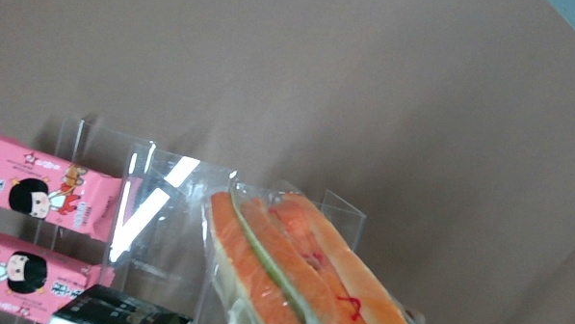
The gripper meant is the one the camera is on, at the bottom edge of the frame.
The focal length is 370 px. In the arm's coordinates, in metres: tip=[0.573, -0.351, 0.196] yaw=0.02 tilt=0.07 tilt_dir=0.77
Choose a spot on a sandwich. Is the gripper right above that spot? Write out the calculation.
Sandwich: at (303, 294)
Spot straight below the gripper: (289, 316)
Gap right in the picture ≈ 0.006 m
Gap up in the picture ≈ 0.022 m
Picture right, in the arm's axes = (cos(yaw), sin(yaw)) = (cos(0.02), sin(0.02)) = (1.000, 0.020)
Picture up, in the arm's axes = (-sin(yaw), cos(yaw)) = (-0.020, 1.000)
Move = gap right × picture right + gap up × picture up = 0.006 × (1.000, 0.020) + 0.022 × (-0.020, 1.000) = (0.006, 0.022) m
New position = tip + move = (0.573, -0.351) + (0.006, 0.022) = (0.579, -0.329) m
Distance to move = √(0.006² + 0.022²) = 0.023 m
Lined up (within 0.02 m)? 0.023 ≥ 0.02, so no
